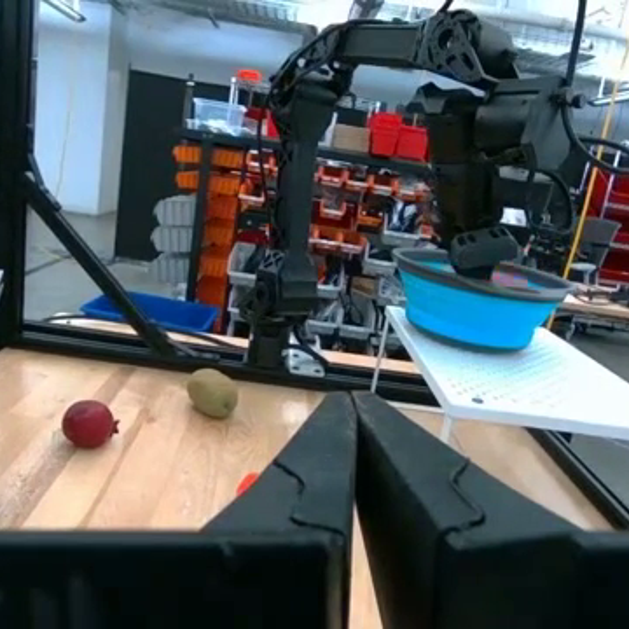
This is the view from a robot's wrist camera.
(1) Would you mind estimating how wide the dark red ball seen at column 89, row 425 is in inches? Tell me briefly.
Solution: Roughly 1.9 in.
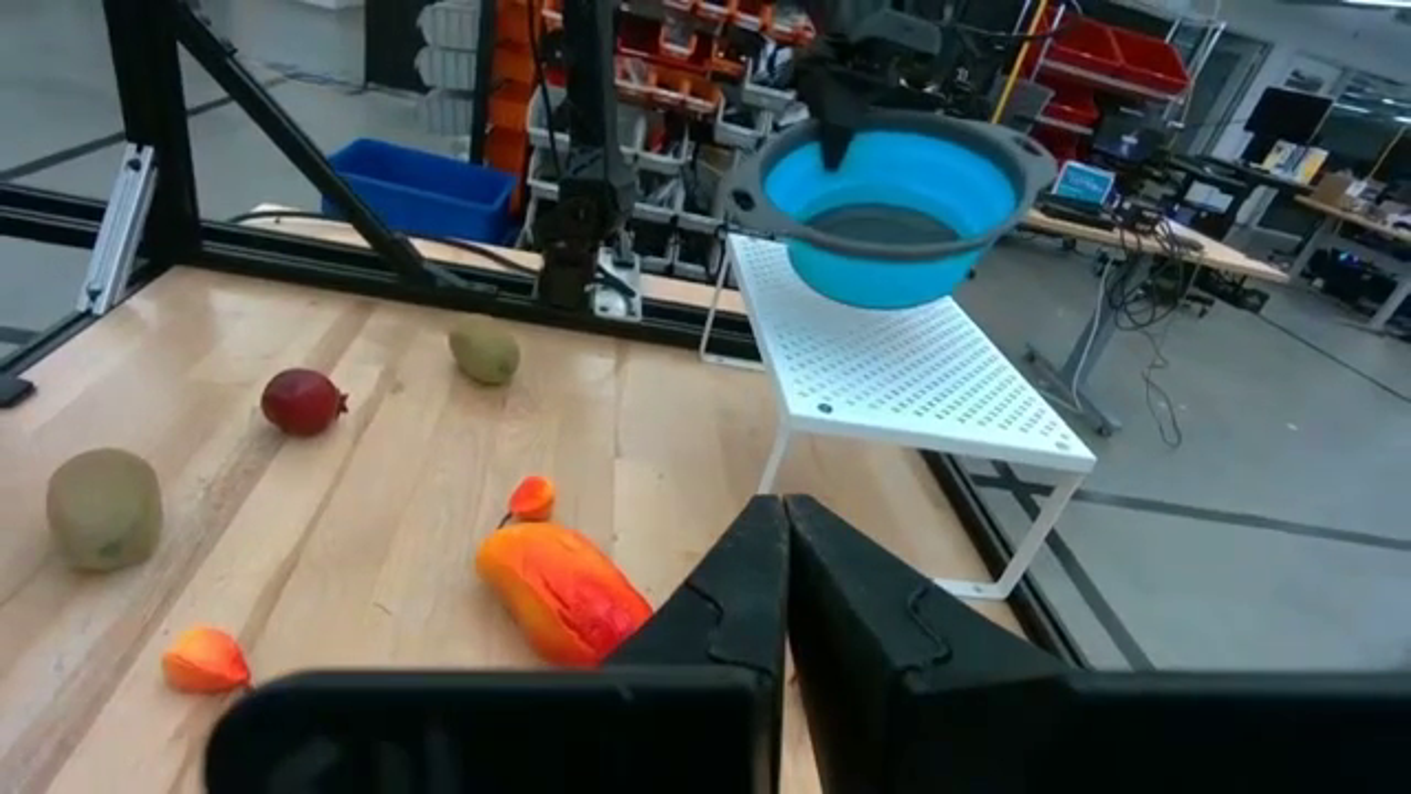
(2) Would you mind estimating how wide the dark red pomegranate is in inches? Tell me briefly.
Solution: Roughly 1.8 in.
